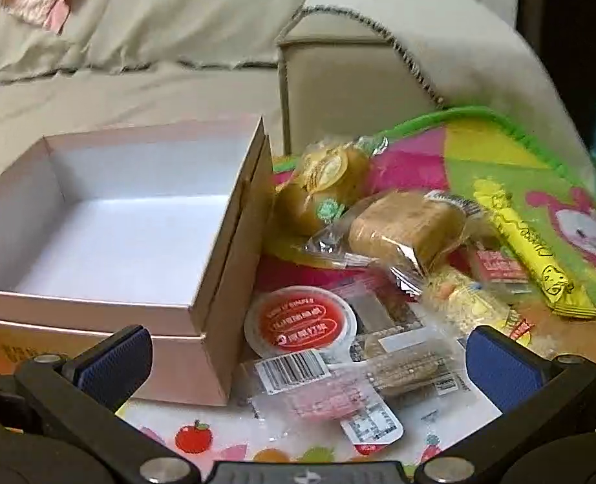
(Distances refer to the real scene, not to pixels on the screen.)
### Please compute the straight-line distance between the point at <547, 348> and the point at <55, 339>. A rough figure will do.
24 cm

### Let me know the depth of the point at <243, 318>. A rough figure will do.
26 cm

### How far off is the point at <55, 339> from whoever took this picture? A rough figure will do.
21 cm

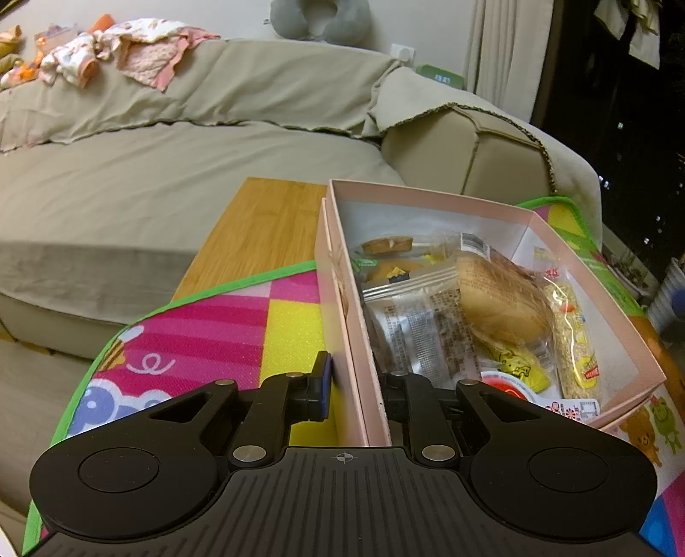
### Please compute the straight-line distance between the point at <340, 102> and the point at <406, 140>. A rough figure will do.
33 cm

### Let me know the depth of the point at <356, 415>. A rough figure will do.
10 cm

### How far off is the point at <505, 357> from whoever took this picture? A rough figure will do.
17 cm

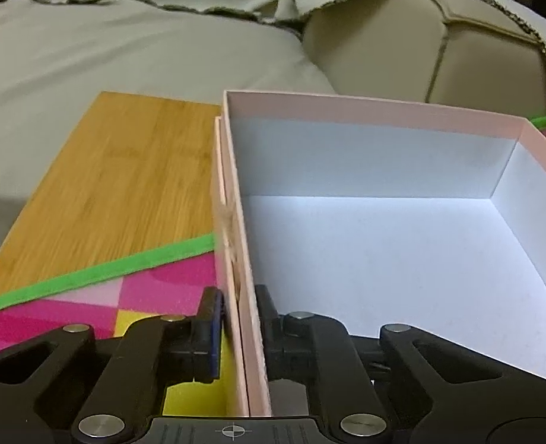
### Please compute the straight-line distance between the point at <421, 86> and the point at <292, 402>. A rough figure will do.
31 cm

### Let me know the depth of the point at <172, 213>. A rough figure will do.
25 cm

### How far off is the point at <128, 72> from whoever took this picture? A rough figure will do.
52 cm

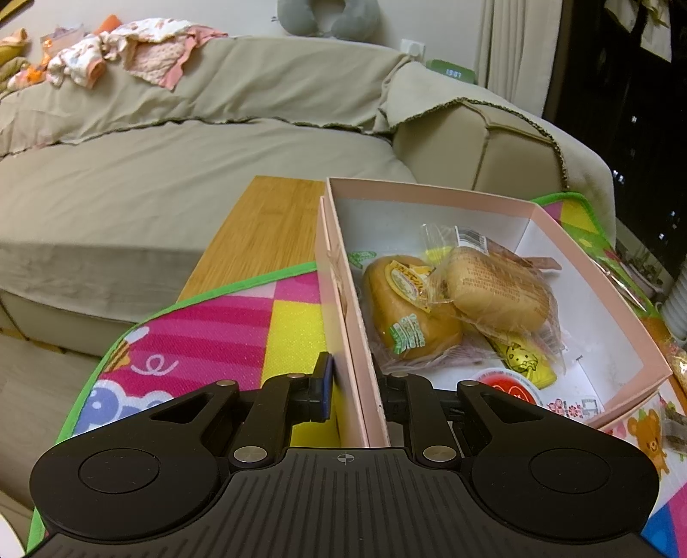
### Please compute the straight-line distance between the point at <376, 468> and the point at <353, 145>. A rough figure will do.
76 cm

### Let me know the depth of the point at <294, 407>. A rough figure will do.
9 cm

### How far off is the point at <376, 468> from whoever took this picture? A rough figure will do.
5 cm

